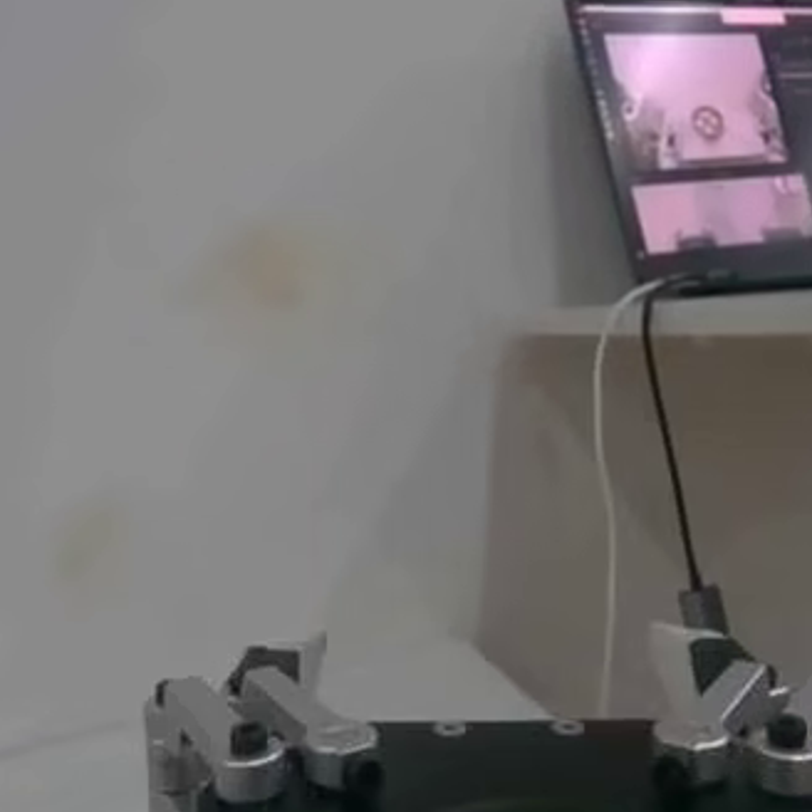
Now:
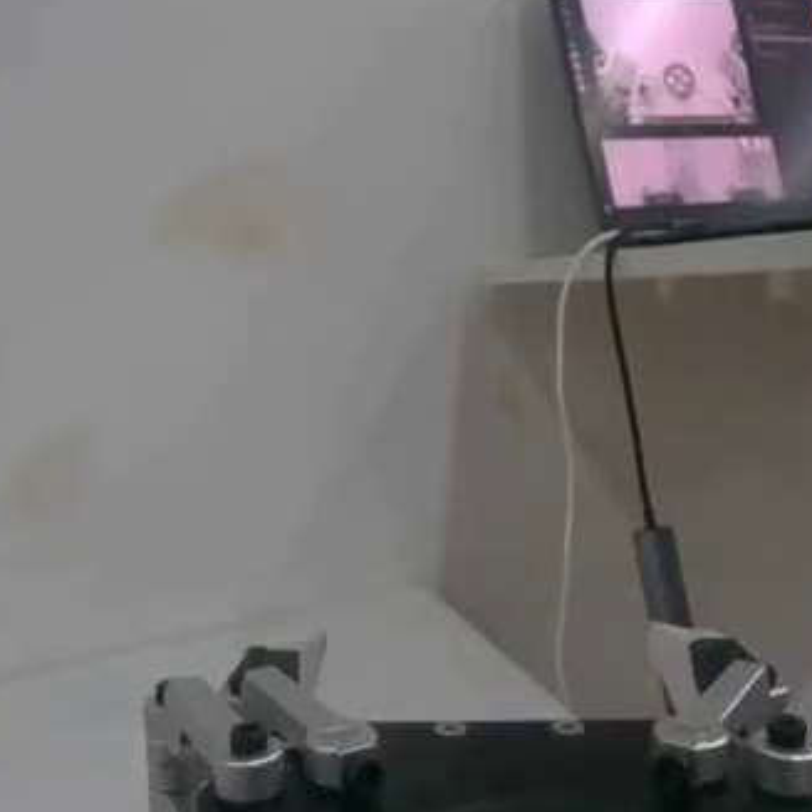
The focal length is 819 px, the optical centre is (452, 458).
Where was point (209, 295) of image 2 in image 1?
[243, 355]
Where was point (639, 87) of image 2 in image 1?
[668, 131]
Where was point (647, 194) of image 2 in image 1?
[680, 238]
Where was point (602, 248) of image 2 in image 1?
[639, 302]
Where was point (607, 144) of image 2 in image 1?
[637, 191]
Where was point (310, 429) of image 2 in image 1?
[345, 484]
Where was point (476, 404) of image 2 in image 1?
[511, 453]
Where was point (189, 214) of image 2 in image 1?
[222, 276]
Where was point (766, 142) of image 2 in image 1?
[799, 181]
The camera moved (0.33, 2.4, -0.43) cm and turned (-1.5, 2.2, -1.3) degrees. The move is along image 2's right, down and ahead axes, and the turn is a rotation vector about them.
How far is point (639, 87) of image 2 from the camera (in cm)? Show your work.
In image 1: (668, 131)
Lens distortion: small
With the camera's turn undone = (668, 131) rotated by (1.5, -2.2, 1.3) degrees = (644, 114)
Disparity in y = 114 - 87 = 27 px
Pixels from centre = 114 - 458 = -344 px
Depth = (focal length * move down - pixels from centre * move ahead) / disparity = (819 * 2.4 - (-344) * (-0.43)) / 27 = (1965.6 - 147.92) / 27 = 1817.68 / 27 = 67.3 cm
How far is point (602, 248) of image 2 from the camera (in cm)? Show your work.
In image 1: (639, 302)
Lens distortion: small
With the camera's turn undone = (639, 302) rotated by (1.5, -2.2, 1.3) degrees = (611, 285)
Disparity in y = 285 - 248 = 37 px
Pixels from centre = 285 - 458 = -173 px
Depth = (focal length * move down - pixels from centre * move ahead) / disparity = (819 * 2.4 - (-173) * (-0.43)) / 37 = (1965.6 - 74.39) / 37 = 1891.21 / 37 = 51.1 cm
